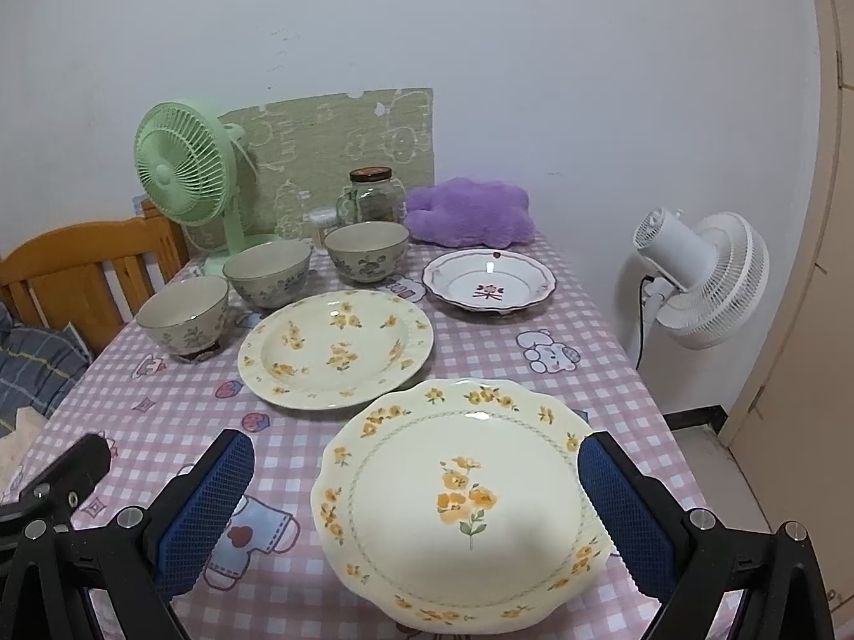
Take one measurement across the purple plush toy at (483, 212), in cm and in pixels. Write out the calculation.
Actual size ≈ 21.5 cm
Endpoints: (407, 211), (529, 214)
Apparent size = sqrt((529 - 407)^2 + (214 - 211)^2) = 122 px
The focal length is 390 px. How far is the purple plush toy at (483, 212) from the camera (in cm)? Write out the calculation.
Distance from the camera = focal length * actual size / apparent size = 390 * 21.5 / 122 = 68.7 cm
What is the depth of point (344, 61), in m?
0.578
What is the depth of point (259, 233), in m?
0.756
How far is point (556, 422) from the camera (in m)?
0.293
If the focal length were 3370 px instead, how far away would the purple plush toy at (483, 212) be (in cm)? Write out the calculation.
Distance from the camera = focal length * actual size / apparent size = 3370 * 21.5 / 122 = 593.9 cm
